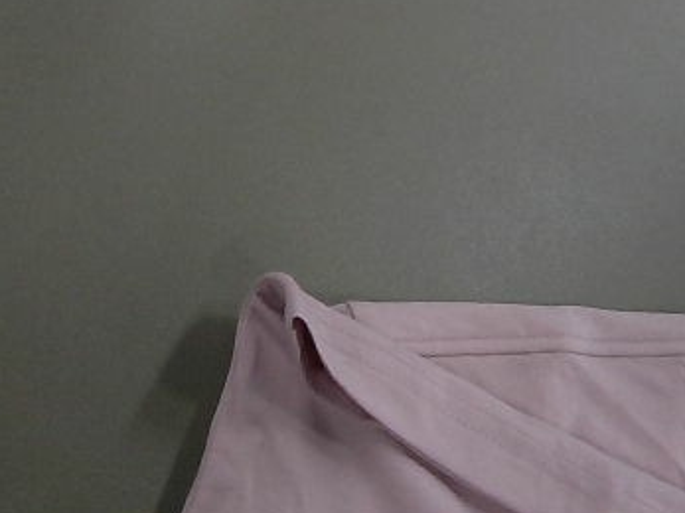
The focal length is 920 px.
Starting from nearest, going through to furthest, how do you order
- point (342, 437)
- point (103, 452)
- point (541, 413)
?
point (103, 452), point (342, 437), point (541, 413)

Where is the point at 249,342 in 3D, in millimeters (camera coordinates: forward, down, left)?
(234, 21, 23)

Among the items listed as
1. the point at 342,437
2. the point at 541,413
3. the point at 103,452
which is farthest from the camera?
the point at 541,413

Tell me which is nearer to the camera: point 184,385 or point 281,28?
point 184,385

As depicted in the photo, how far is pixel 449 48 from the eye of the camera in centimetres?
29.8

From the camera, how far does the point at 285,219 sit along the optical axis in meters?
0.25

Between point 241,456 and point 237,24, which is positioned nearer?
point 241,456

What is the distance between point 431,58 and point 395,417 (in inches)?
4.70

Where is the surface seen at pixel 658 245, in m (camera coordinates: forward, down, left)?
(0.303, -0.004, -0.106)

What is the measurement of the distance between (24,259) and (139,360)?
0.04 metres

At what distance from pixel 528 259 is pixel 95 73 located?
13.6 cm

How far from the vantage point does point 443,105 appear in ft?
0.94

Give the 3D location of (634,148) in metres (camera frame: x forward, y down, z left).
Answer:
(0.316, -0.038, -0.103)

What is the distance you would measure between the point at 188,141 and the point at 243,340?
5.6 centimetres

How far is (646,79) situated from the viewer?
0.33m

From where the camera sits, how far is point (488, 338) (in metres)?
0.26

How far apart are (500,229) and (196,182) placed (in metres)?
0.09

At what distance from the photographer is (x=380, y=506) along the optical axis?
23.1cm

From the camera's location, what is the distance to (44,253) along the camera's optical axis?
222mm

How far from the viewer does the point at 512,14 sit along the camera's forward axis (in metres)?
0.32

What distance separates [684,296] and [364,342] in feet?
0.40

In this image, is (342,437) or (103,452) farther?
(342,437)

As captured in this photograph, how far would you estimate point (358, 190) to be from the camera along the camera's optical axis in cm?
26.4
